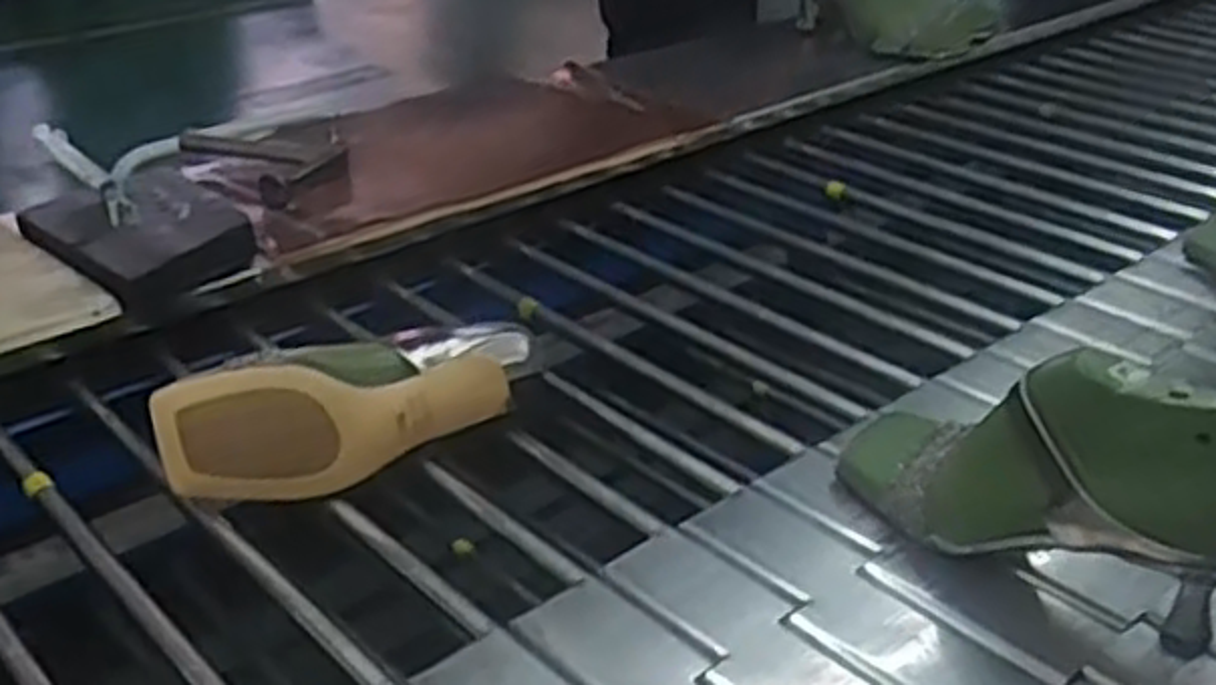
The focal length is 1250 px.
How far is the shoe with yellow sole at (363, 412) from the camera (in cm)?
77.7
